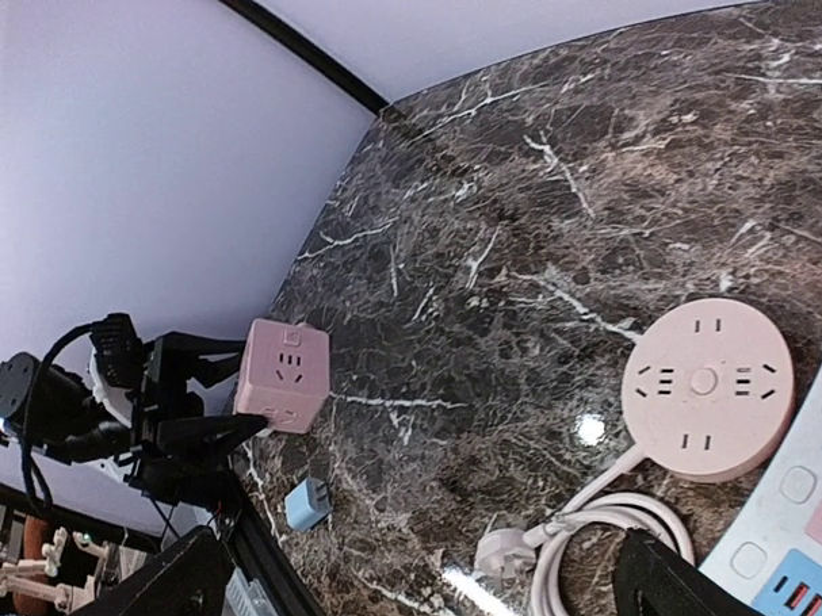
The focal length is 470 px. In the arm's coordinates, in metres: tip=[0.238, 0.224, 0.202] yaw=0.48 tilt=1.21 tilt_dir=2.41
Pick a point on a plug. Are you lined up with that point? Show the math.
Plug: at (504, 555)
Going straight down, the gripper lands at: (665, 568)
Error right in the picture ≈ -0.090 m
Error up in the picture ≈ 0.023 m
Picture right, in the arm's axes = (cos(yaw), sin(yaw)) = (cos(0.48), sin(0.48)) = (0.887, 0.462)
Picture up, in the arm's axes = (-sin(yaw), cos(yaw)) = (-0.462, 0.887)
Move = error right × picture right + error up × picture up = -0.090 × (0.887, 0.462) + 0.023 × (-0.462, 0.887) = (-0.090, -0.021) m
Target = tip + move = (0.238, 0.224) + (-0.090, -0.021) = (0.148, 0.203) m
Distance to move = √((-0.090)² + (-0.021)²) = 0.092 m
Lined up (within 0.02 m)? 0.092 ≥ 0.02, so no
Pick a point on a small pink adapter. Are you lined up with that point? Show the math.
Small pink adapter: at (285, 379)
Going straight down, the gripper lands at: (665, 568)
Error right in the picture ≈ -0.180 m
Error up in the picture ≈ 0.137 m
Picture right, in the arm's axes = (cos(yaw), sin(yaw)) = (cos(0.48), sin(0.48)) = (0.887, 0.462)
Picture up, in the arm's axes = (-sin(yaw), cos(yaw)) = (-0.462, 0.887)
Move = error right × picture right + error up × picture up = -0.180 × (0.887, 0.462) + 0.137 × (-0.462, 0.887) = (-0.223, 0.038) m
Target = tip + move = (0.238, 0.224) + (-0.223, 0.038) = (0.015, 0.262) m
Distance to move = √((-0.223)² + 0.038²) = 0.226 m
Lined up (within 0.02 m)? 0.226 ≥ 0.02, so no
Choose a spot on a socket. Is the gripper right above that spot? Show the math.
Socket: at (708, 379)
Going straight down, the gripper lands at: (665, 568)
Error right in the picture ≈ 0.053 m
Error up in the picture ≈ 0.089 m
Picture right, in the arm's axes = (cos(yaw), sin(yaw)) = (cos(0.48), sin(0.48)) = (0.887, 0.462)
Picture up, in the arm's axes = (-sin(yaw), cos(yaw)) = (-0.462, 0.887)
Move = error right × picture right + error up × picture up = 0.053 × (0.887, 0.462) + 0.089 × (-0.462, 0.887) = (0.006, 0.103) m
Target = tip + move = (0.238, 0.224) + (0.006, 0.103) = (0.244, 0.327) m
Distance to move = √(0.006² + 0.103²) = 0.103 m
Lined up (within 0.02 m)? 0.103 ≥ 0.02, so no
